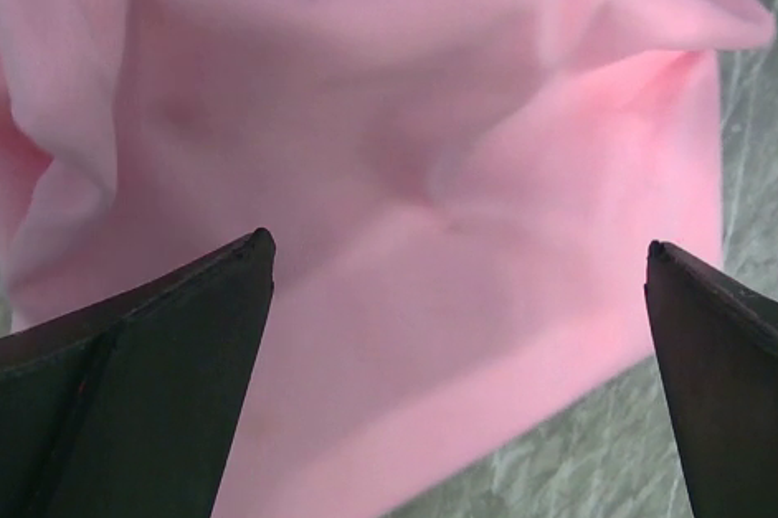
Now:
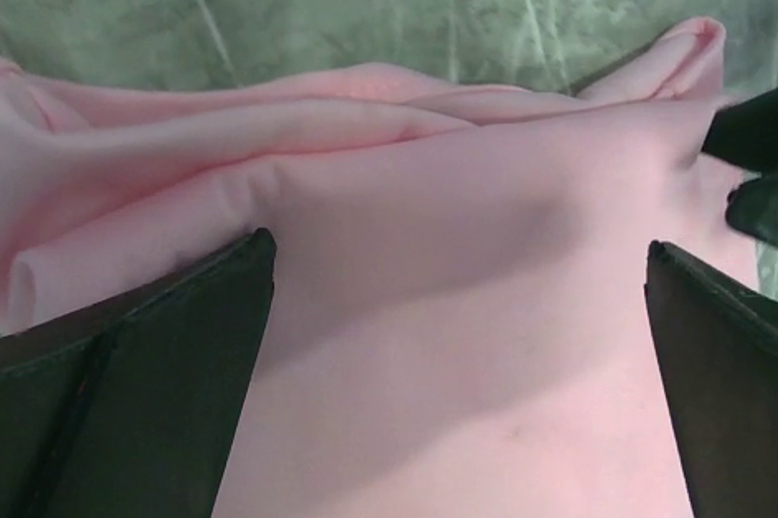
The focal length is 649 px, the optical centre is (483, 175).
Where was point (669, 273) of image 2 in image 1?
on the gripper
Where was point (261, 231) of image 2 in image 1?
moved
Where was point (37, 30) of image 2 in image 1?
out of view
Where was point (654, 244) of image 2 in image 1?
on the gripper
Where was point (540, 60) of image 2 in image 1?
out of view
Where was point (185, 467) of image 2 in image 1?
on the gripper
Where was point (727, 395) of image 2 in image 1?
on the gripper
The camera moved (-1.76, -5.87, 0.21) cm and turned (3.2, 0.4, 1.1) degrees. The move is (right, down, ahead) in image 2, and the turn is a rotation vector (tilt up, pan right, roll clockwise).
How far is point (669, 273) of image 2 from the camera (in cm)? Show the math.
Same point in image 1: it moves with the camera, so can't triangulate
Depth by eye ≈ 13.0 cm
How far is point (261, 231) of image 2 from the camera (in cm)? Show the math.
Same point in image 1: it moved, so can't triangulate
Depth by eye ≈ 14.5 cm
